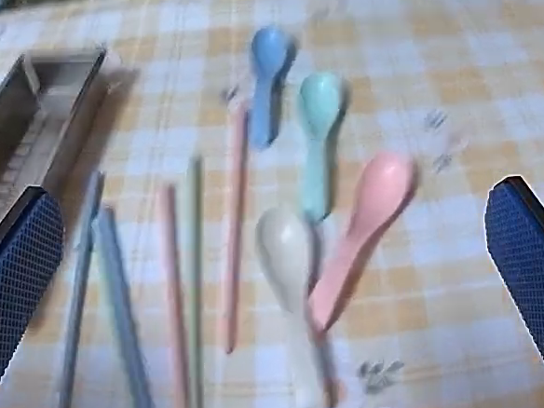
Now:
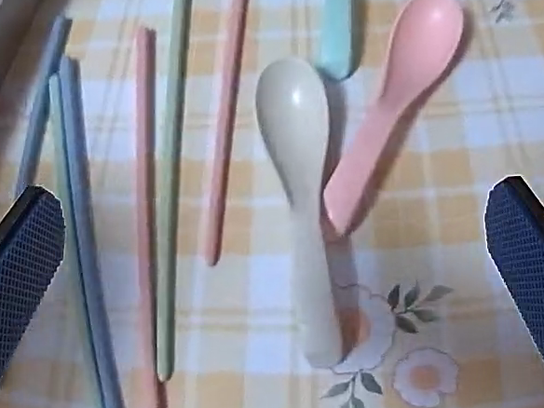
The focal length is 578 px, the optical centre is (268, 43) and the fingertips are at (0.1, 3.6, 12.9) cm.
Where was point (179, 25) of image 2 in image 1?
[193, 183]
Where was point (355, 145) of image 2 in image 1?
[330, 267]
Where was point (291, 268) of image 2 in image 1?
[287, 353]
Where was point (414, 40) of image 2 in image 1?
[374, 189]
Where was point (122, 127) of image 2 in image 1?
[152, 257]
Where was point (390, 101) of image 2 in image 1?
[356, 234]
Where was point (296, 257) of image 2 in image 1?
[290, 345]
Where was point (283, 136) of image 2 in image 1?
[277, 261]
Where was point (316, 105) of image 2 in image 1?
[301, 239]
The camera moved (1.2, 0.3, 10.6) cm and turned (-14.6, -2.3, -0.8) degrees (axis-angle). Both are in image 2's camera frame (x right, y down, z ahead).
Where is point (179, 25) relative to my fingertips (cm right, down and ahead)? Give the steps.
Match in image 1: (193, 183)
Lens distortion: small
Corrected for the turn = (193, 183) rotated by (14.6, 2.3, 0.8) degrees = (217, 32)
Shift in x = 217 − 179 = 38 px
Pixels from centre = 217 − 268 = -51 px
Depth = (focal length × move right − pixels from centre × move ahead) ÷ shift = (578 × 1.2 − (-51) × 10.6) ÷ 38 = (693.6 − (-540.6)) ÷ 38 = 1234.2 ÷ 38 = 32.5 cm
Right of the camera = (x − centre x) × depth ÷ focal length = (179 − 268) × 32.5 ÷ 578 = -5.0 cm
Down from the camera = (y − centre y) × depth ÷ focal length = (25 − 43) × 32.5 ÷ 578 = -1.0 cm
From the fingertips = (right, down, depth) − fingertips = (-5.0, -1.0, 32.5) − (0.1, 3.6, 12.9) = (-5.1, -4.6, 19.6) cm
Between the fingers? no
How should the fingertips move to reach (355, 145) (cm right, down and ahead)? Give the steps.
Match in image 1: (330, 267)
Lens distortion: too large to triangulate
Depth by eye ≈ 25.7 cm
Right of the camera = (x − centre x) × depth ÷ focal length = (355 − 268) × 25.7 ÷ 578 = 3.9 cm
Down from the camera = (y − centre y) × depth ÷ focal length = (145 − 43) × 25.7 ÷ 578 = 4.5 cm
From the fingertips = (right, down, depth) − fingertips = (3.9, 4.5, 25.7) − (0.1, 3.6, 12.9) = (3.8, 0.9, 12.8) cm
Between the fingers? no
